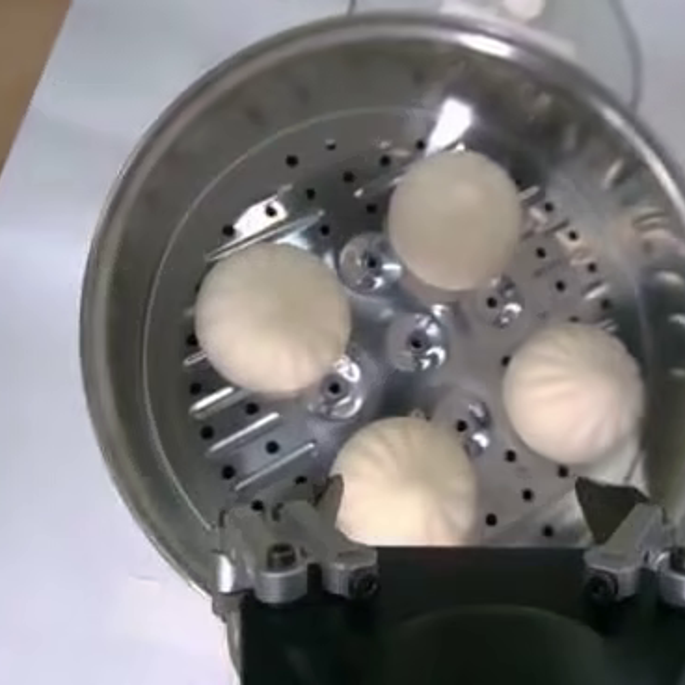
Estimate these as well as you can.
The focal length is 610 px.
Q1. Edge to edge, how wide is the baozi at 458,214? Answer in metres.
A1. Close to 0.073 m.

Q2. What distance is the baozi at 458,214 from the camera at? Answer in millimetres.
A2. It's roughly 313 mm from the lens.

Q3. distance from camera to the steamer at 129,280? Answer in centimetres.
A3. Close to 27.4 cm.

